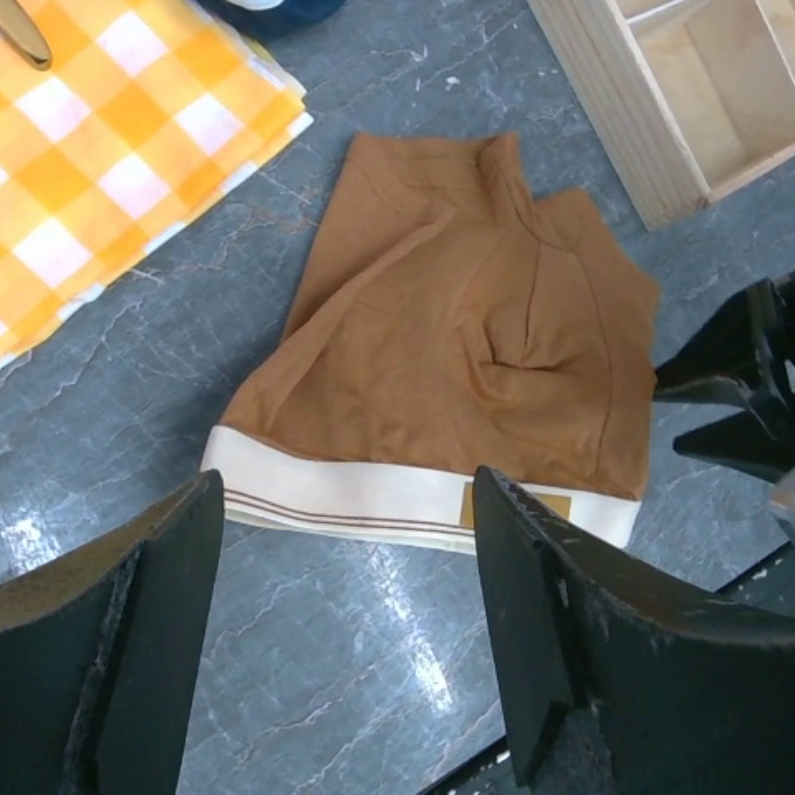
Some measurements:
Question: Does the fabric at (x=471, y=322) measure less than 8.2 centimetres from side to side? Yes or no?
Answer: no

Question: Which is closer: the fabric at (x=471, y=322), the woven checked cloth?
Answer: woven checked cloth

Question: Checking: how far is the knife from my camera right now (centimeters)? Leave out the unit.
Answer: 30.1

